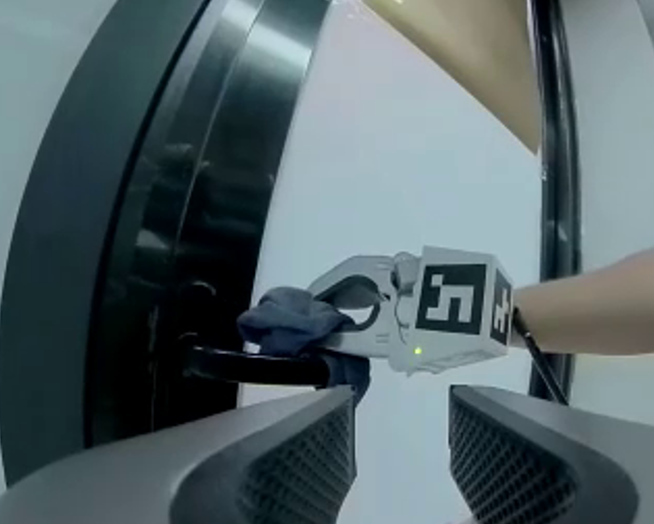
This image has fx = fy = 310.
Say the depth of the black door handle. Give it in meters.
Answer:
0.235 metres.
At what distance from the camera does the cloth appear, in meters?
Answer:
0.267 metres.
